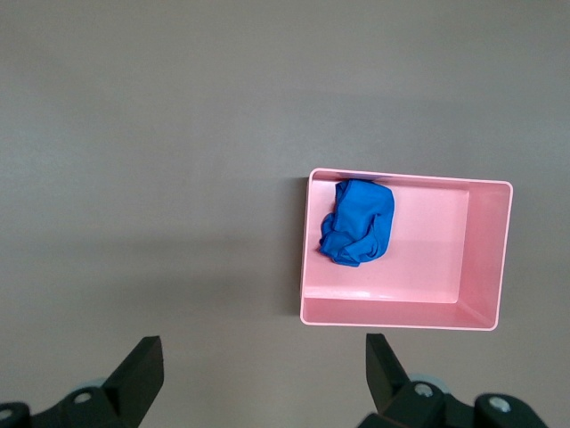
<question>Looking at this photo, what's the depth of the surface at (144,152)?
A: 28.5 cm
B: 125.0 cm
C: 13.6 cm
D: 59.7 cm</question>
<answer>D: 59.7 cm</answer>
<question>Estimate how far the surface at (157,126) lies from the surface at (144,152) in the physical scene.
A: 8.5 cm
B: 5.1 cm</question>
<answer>B: 5.1 cm</answer>
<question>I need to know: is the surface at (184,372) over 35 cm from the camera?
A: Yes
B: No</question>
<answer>A: Yes</answer>
